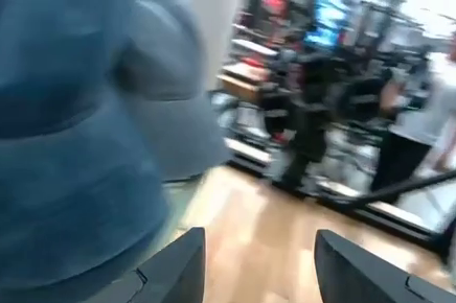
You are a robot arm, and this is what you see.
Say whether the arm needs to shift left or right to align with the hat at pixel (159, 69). left
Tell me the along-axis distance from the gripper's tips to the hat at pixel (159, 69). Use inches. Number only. 9.1
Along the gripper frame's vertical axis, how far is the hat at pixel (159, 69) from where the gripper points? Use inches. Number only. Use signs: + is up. 2.1
